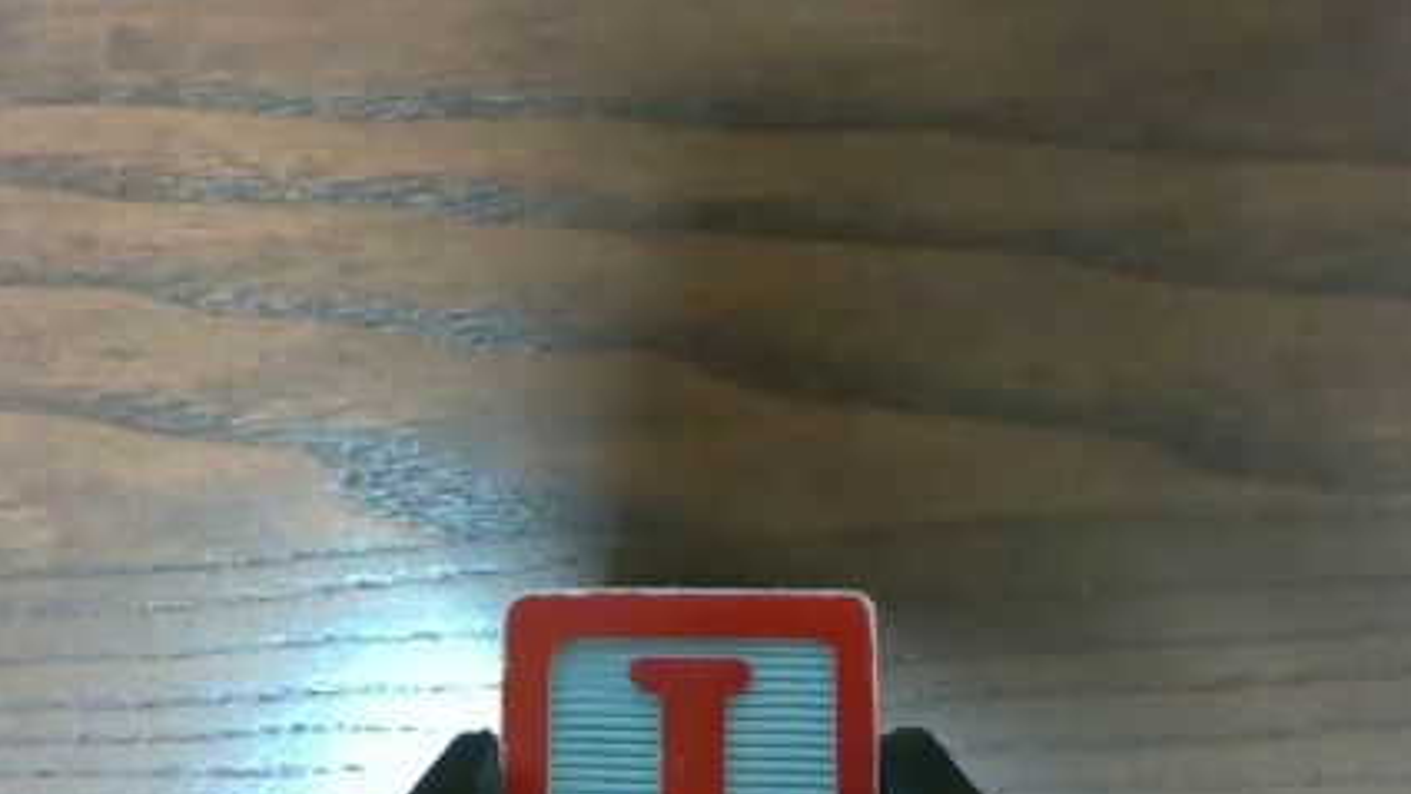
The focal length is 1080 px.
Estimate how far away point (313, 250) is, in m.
0.121
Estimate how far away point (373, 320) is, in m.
0.121
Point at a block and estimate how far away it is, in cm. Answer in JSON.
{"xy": [688, 692], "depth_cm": 8.2}
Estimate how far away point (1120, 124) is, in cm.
11.4
